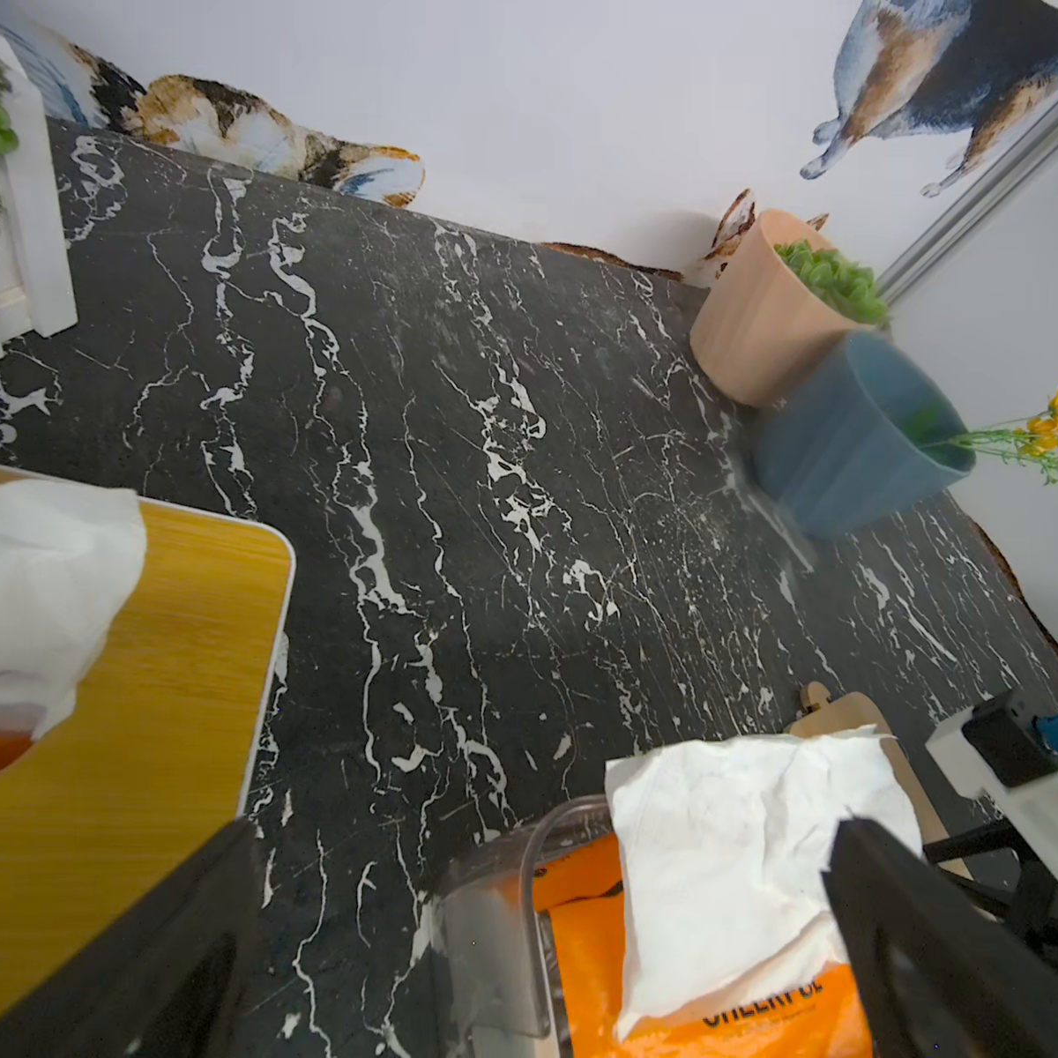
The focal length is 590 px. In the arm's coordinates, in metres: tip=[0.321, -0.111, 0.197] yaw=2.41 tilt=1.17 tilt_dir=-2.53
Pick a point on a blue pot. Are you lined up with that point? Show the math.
Blue pot: pixel (847, 457)
Spot straight below the gripper: (327, 934)
Gap right in the image: about 0.298 m
Gap up in the image: about 0.281 m
Image right, in the arm's axes = (cos(yaw), sin(yaw)) = (cos(2.41), sin(2.41)) = (-0.744, 0.668)
Image up, in the arm's axes = (-sin(yaw), cos(yaw)) = (-0.668, -0.744)
Move = gap right * image right + gap up * image up = 0.298 * (-0.744, 0.668) + 0.281 * (-0.668, -0.744) = (-0.409, -0.010) m
New position = tip + move = (0.321, -0.111) + (-0.409, -0.010) = (-0.088, -0.121) m
Distance to move = sqrt((-0.409)^2 + (-0.010)^2) = 0.409 m
Lined up (within 0.02 m)? 0.409 >= 0.02, so no
